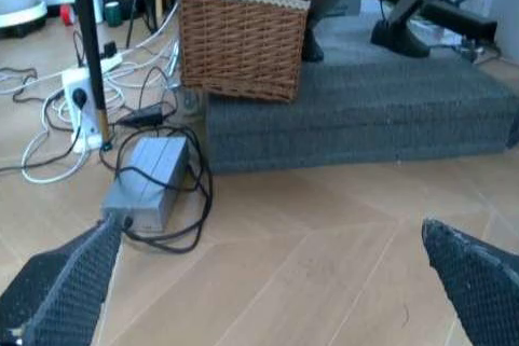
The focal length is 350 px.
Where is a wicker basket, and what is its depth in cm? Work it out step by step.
Position in the image: (241, 36)
Opposite edges: (181, 36), (300, 51)
Span in pixels = √((300 − 181)² + (51 − 36)²) = 120 px
Physical span ≈ 28.4 cm
Depth = focal length × physical span / span in pixels = 350 × 28.4 / 120 = 82.8 cm
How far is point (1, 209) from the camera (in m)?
0.848
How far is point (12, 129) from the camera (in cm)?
115.4
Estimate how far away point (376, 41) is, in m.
1.176
